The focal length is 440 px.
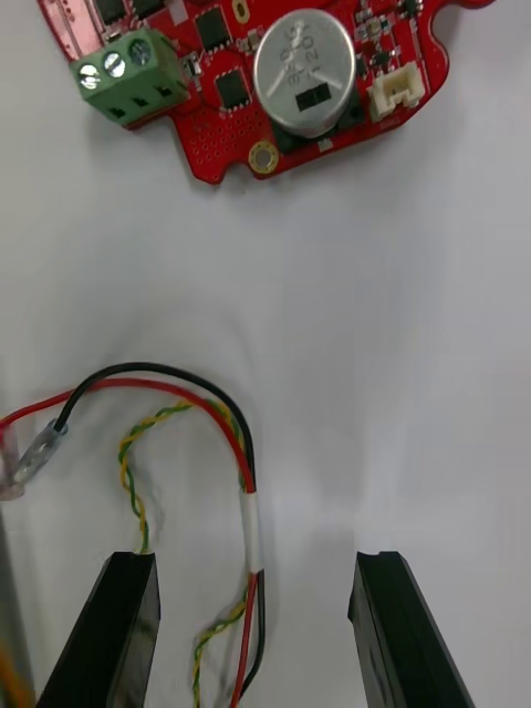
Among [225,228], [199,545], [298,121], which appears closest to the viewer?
[298,121]

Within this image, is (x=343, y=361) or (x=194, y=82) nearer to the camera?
(x=194, y=82)

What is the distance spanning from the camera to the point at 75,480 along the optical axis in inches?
4.57

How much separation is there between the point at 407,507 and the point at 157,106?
4.39 inches

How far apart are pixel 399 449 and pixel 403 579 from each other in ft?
0.102

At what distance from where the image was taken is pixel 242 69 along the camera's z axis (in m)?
0.081

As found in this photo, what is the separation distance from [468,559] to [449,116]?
0.370 feet

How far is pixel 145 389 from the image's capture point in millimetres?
108

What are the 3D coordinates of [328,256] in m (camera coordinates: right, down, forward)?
(0.016, -0.022, 0.098)

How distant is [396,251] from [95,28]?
75mm

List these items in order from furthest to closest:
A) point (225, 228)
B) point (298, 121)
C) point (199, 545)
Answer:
point (199, 545) > point (225, 228) > point (298, 121)

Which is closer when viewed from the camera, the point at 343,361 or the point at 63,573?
the point at 343,361

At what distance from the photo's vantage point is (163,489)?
0.381ft

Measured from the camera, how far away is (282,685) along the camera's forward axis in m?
0.136

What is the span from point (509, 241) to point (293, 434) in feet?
0.219

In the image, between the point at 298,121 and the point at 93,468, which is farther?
the point at 93,468

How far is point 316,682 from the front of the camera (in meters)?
0.135

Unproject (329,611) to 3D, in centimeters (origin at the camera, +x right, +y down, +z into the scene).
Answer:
(2.1, 7.5, 12.7)

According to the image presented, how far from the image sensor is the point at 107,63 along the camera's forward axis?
0.238 ft

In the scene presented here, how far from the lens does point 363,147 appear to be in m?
0.091

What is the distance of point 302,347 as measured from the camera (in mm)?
104

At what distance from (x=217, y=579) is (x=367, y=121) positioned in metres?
0.121

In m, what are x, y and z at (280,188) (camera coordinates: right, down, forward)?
(0.005, -0.036, 0.094)
